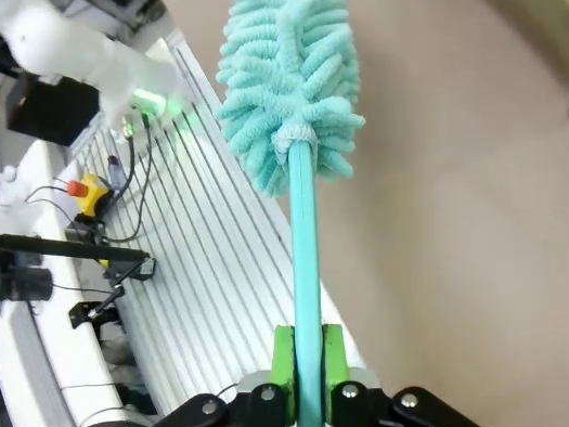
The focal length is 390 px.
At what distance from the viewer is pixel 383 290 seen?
0.444 metres

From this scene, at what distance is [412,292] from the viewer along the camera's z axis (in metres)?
0.428

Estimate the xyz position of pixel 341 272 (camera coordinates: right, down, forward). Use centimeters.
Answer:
(7.0, 7.2, 46.9)

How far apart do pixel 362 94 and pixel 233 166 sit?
32.0cm

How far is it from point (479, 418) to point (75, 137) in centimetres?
243.4

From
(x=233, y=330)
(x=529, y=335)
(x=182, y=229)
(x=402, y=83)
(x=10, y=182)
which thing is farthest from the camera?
(x=10, y=182)

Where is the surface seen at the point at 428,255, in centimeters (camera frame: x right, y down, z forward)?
(16.5, 4.7, 42.6)

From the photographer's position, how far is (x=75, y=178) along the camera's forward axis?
96.6 cm

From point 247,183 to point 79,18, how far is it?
1956mm

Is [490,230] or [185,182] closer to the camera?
[490,230]

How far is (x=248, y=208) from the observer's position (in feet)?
2.306

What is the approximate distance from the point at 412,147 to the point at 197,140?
0.472 meters

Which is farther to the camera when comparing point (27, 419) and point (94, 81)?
point (27, 419)

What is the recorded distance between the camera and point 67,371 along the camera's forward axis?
72.3 cm

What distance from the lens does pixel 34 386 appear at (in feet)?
2.505

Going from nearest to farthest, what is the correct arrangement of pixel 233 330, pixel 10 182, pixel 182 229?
pixel 233 330, pixel 182 229, pixel 10 182

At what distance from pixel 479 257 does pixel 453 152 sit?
0.126m

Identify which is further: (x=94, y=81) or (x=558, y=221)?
(x=94, y=81)

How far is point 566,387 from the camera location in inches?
12.87

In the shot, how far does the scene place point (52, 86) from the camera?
1788mm

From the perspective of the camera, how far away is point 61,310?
758mm

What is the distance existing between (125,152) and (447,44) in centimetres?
72.2

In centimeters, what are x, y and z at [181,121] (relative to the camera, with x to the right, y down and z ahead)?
(-22.1, -19.9, 81.0)
